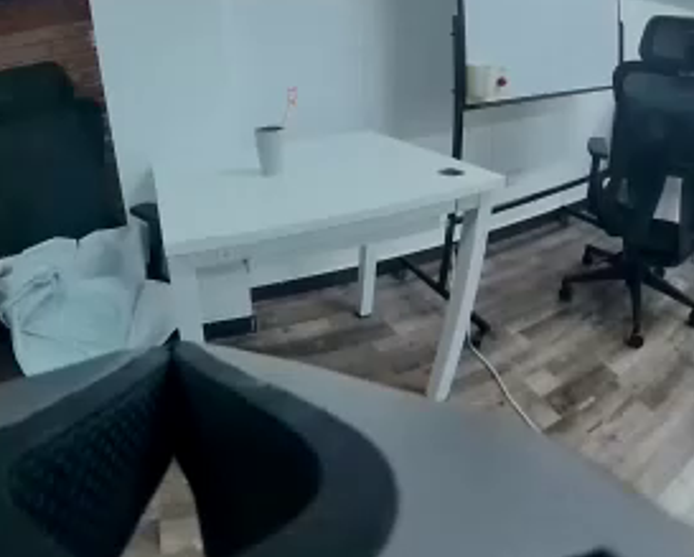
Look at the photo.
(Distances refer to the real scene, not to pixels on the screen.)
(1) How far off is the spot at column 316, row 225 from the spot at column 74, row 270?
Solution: ~67.9 cm
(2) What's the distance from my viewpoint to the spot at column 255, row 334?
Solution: 154.6 cm, roughly.
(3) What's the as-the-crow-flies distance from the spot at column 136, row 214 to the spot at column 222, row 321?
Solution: Around 58.2 cm.
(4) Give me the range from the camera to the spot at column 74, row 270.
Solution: Depth: 87.3 cm.
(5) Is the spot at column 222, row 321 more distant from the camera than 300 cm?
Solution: No
